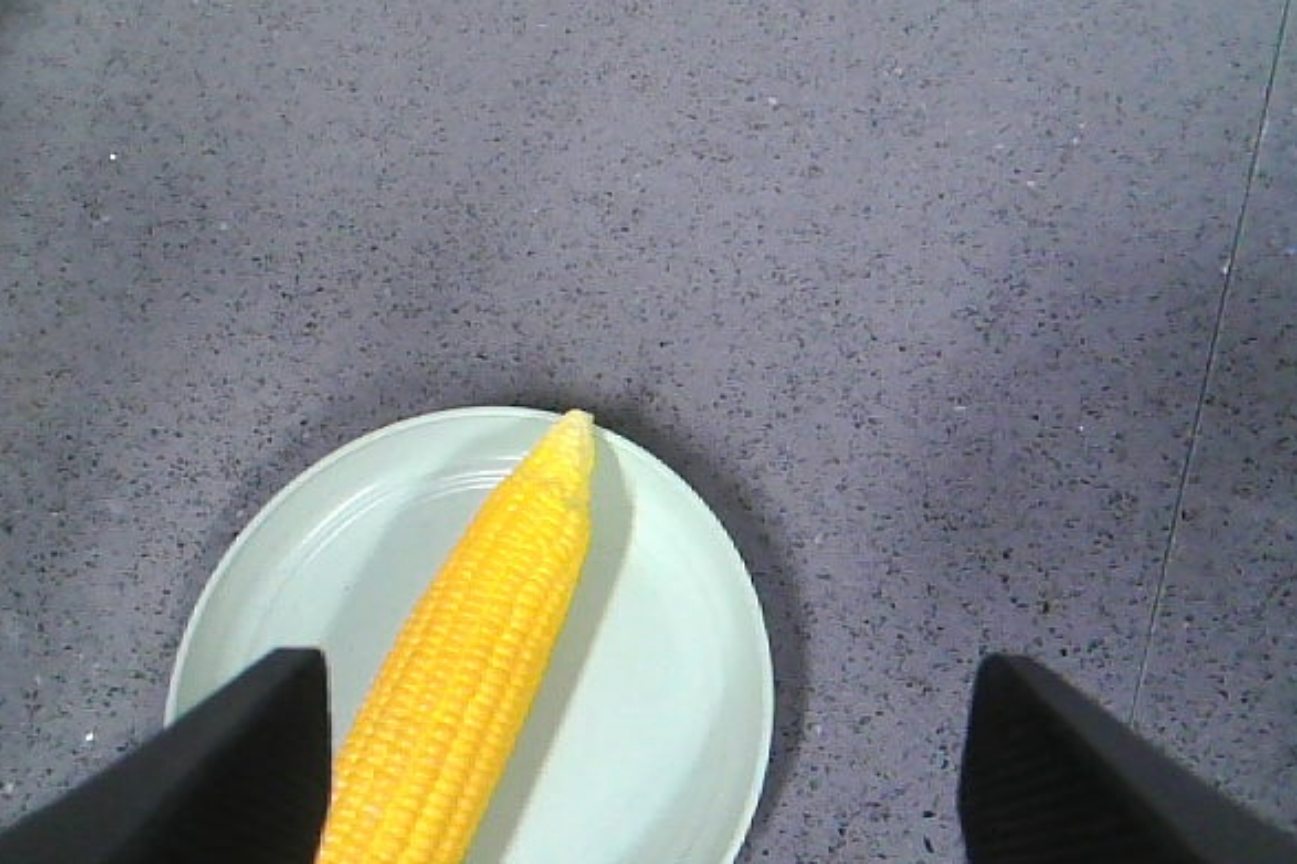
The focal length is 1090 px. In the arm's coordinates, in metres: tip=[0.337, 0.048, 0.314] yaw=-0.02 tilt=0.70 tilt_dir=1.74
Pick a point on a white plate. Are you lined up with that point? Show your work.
White plate: pixel (615, 825)
Going straight down, the gripper lands at: (750, 791)
Error right in the picture ≈ -0.044 m
Error up in the picture ≈ -0.010 m
Picture right, in the arm's axes = (cos(yaw), sin(yaw)) = (cos(-0.02), sin(-0.02)) = (1.000, -0.020)
Picture up, in the arm's axes = (-sin(yaw), cos(yaw)) = (0.020, 1.000)
Move = error right × picture right + error up × picture up = -0.044 × (1.000, -0.020) + (-0.010) × (0.020, 1.000) = (-0.044, -0.009) m
New position = tip + move = (0.337, 0.048) + (-0.044, -0.009) = (0.293, 0.039) m
Distance to move = √((-0.044)² + (-0.009)²) = 0.045 m
Lined up (within 0.02 m)? 0.045 ≥ 0.02, so no
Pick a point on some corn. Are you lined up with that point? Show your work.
Corn: pixel (438, 725)
Going straight down, the gripper lands at: (750, 791)
Error right in the picture ≈ -0.089 m
Error up in the picture ≈ 0.016 m
Picture right, in the arm's axes = (cos(yaw), sin(yaw)) = (cos(-0.02), sin(-0.02)) = (1.000, -0.020)
Picture up, in the arm's axes = (-sin(yaw), cos(yaw)) = (0.020, 1.000)
Move = error right × picture right + error up × picture up = -0.089 × (1.000, -0.020) + 0.016 × (0.020, 1.000) = (-0.089, 0.018) m
New position = tip + move = (0.337, 0.048) + (-0.089, 0.018) = (0.248, 0.066) m
Distance to move = √((-0.089)² + 0.018²) = 0.091 m
Lined up (within 0.02 m)? 0.091 ≥ 0.02, so no
